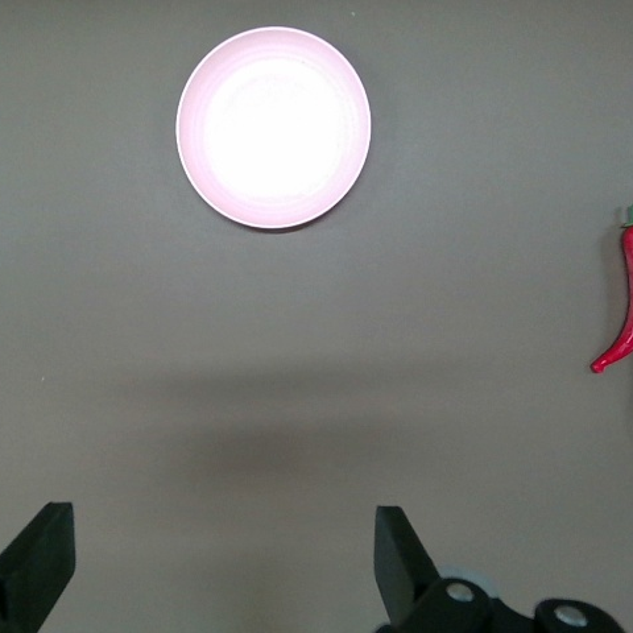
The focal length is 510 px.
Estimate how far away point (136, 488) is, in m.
0.59
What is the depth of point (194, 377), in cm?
57.3
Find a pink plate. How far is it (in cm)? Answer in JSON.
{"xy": [273, 128], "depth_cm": 53.1}
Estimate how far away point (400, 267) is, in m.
0.55
